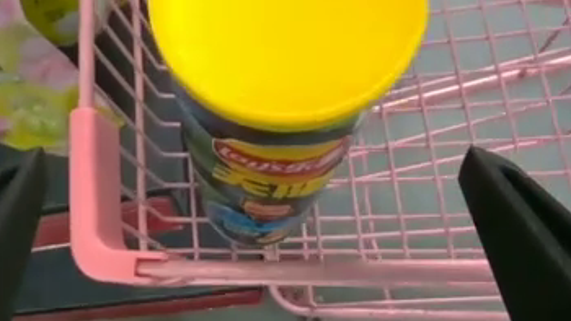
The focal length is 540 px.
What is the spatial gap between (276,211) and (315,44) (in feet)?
0.355

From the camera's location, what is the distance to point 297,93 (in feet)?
0.417

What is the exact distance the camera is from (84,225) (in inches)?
8.17

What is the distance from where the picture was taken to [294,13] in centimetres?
13.3

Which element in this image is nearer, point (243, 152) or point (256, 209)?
point (243, 152)

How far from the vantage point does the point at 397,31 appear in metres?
0.132

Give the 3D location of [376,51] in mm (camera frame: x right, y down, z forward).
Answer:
(20, -25, 130)

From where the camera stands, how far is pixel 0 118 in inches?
16.14

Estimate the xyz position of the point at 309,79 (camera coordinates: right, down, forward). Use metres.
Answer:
(0.005, -0.019, 0.128)

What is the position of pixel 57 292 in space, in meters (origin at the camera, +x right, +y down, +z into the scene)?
(-0.383, 0.223, 0.847)

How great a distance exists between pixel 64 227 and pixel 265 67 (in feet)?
1.304

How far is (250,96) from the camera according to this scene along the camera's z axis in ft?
0.414

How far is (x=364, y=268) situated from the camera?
0.197 metres

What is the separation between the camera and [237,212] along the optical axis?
0.236 metres

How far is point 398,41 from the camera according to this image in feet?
0.429

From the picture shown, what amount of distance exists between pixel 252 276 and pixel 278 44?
10.2 centimetres

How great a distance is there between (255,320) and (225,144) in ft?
2.685

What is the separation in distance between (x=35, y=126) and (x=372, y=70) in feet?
1.211
